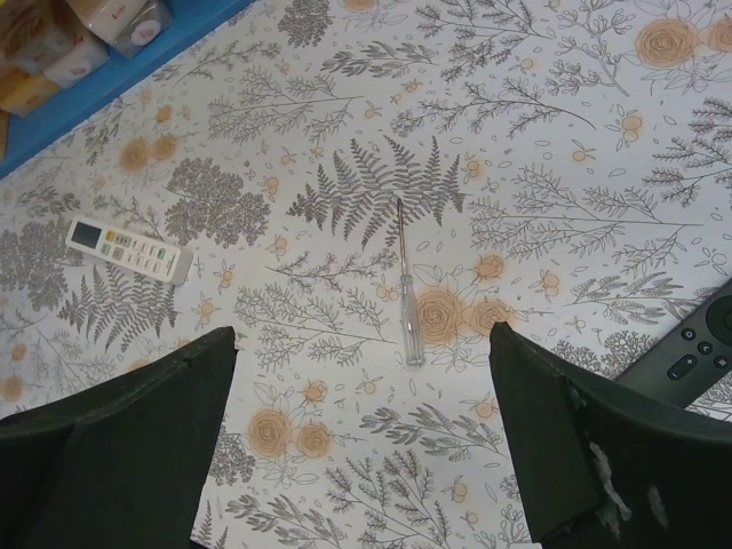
### The white remote located at <164, 262> is not as close as the screwdriver located at <410, 323> to which side edge of the photo, right or left? Format: JSON
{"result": "right"}

### To remove the black remote control located at <692, 357> from the shot by discarding one half, right or left, which half goes? Format: JSON
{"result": "right"}

### In a re-render with exponential distance fog, which would show stronger contrast, the white remote located at <164, 262> or the black remote control located at <692, 357>? Format: JSON
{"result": "the black remote control"}

### Suppose a robot drags the white remote located at <164, 262> a little to the right. Relative to the image, is that away from the centre or toward the centre? Format: JSON
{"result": "toward the centre"}

### Relative to the black remote control located at <692, 357>, is a rightward gripper move in the camera view a move away from or toward it? Format: JSON
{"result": "toward"}

### Were the photo printed and hung upside down on a wall, which of the black remote control located at <692, 357> or the white remote located at <164, 262> would be seen nearer the ceiling? Format: JSON
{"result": "the black remote control"}

